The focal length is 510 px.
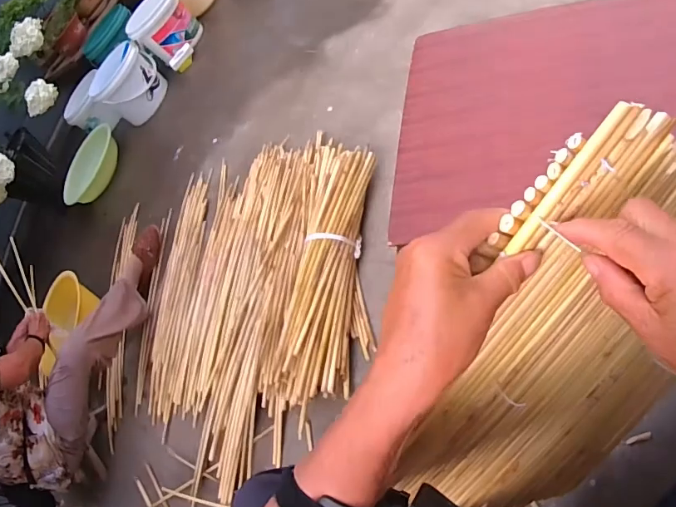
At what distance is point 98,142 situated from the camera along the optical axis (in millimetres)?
1951

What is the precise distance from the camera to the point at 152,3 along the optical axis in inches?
73.15

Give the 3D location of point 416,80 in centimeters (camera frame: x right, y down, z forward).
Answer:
(13.4, -31.6, 89.5)

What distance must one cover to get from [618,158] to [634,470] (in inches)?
23.33

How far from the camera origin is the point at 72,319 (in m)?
1.52

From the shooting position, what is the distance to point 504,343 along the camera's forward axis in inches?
14.03

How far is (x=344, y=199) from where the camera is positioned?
106.3 cm

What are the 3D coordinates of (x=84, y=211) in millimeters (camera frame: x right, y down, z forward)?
(-1170, -164, 2109)

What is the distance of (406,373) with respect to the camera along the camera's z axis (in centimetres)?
26.4

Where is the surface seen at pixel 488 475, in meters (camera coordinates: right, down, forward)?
(0.148, 0.245, 0.504)

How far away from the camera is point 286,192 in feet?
3.87

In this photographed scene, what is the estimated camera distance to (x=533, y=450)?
1.659 feet

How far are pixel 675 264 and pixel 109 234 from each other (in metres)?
2.00

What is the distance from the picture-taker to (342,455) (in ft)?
0.89
